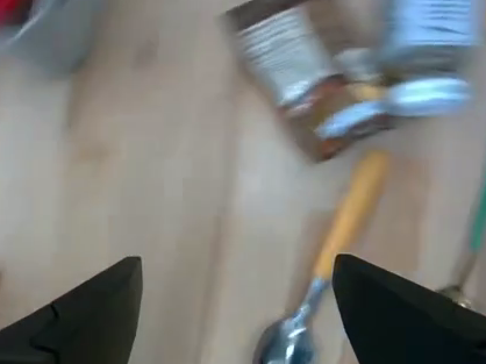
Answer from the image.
(1) A gripper heading camera-left to come level with the long wooden handle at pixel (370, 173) halts here. Which error is this, stopped short or overshot?
Solution: overshot
(2) After the wrist spins the camera 180 degrees about its viewing axis, where does the long wooden handle appear, left or right?
Solution: left
